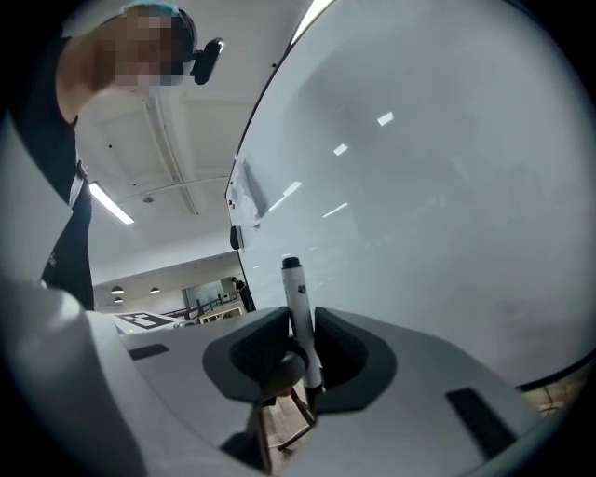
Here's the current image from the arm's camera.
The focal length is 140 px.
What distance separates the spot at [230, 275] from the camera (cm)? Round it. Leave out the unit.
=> 517
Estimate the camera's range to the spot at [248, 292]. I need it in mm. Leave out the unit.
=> 715
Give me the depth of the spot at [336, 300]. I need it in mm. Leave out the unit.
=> 257
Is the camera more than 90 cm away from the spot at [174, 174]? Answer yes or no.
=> yes
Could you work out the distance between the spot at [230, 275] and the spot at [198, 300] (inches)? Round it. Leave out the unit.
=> 65
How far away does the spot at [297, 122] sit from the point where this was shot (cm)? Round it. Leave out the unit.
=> 27
